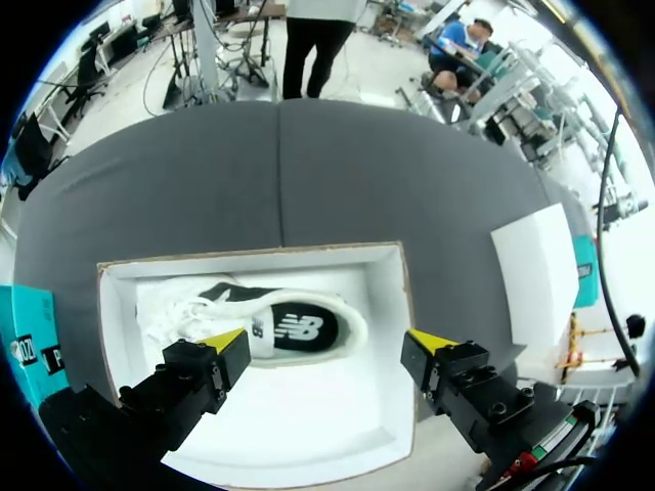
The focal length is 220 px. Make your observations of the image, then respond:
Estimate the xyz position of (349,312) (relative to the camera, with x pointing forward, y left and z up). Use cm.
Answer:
(20.5, -2.1, -6.0)

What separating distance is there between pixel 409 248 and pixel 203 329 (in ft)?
1.076

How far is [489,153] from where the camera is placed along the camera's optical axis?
0.517 m

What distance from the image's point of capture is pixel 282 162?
13.41 inches

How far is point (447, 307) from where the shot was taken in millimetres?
343

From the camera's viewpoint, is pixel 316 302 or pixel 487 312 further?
pixel 487 312

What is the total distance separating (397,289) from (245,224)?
0.229 meters

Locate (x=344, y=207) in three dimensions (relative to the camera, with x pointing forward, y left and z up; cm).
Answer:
(34.4, -2.7, 7.1)

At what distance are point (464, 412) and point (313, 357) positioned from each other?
0.597 feet

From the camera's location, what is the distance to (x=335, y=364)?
277 millimetres

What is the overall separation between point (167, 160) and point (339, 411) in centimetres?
52.1

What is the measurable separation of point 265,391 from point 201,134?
0.457 metres

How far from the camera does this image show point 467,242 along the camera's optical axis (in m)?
0.389

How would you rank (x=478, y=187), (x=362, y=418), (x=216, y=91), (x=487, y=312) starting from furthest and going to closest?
1. (x=216, y=91)
2. (x=478, y=187)
3. (x=487, y=312)
4. (x=362, y=418)

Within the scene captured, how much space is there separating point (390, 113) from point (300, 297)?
18.92 inches

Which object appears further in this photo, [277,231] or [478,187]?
[478,187]

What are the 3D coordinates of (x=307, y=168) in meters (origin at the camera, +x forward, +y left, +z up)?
(0.347, 0.034, 0.140)

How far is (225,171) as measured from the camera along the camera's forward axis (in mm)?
316

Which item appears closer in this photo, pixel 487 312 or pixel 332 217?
pixel 332 217

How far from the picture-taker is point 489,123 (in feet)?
4.299

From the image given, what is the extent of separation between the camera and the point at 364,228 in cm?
34.2

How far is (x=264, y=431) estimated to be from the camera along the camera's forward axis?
8.96 inches

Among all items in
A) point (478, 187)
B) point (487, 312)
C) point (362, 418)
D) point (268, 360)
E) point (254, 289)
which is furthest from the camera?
point (478, 187)
